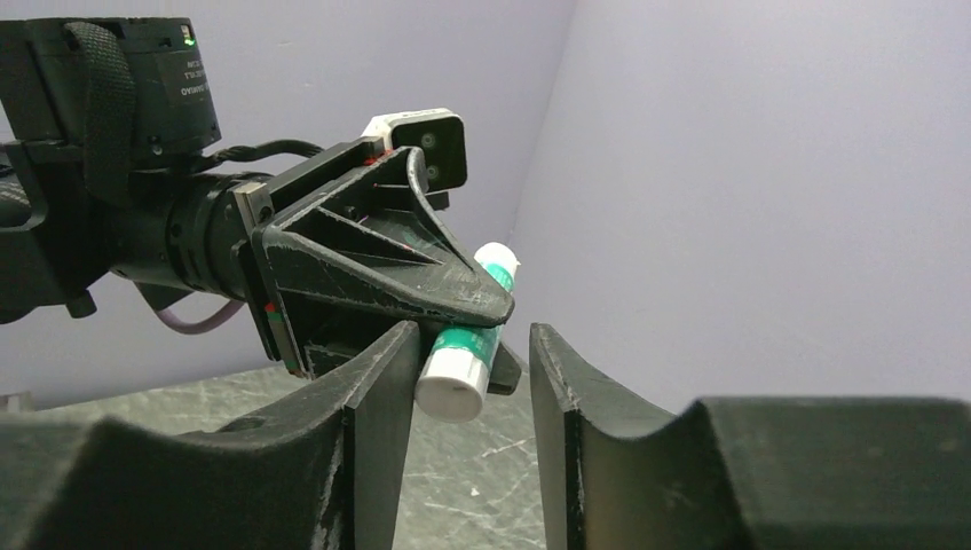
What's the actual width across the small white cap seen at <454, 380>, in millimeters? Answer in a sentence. A grasp on the small white cap seen at <454, 380> requires a jaw opening of about 19 mm.
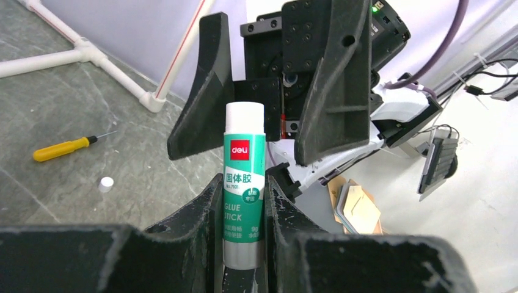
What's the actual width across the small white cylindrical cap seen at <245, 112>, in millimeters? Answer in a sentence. A grasp on the small white cylindrical cap seen at <245, 112> requires a jaw opening of about 17 mm.
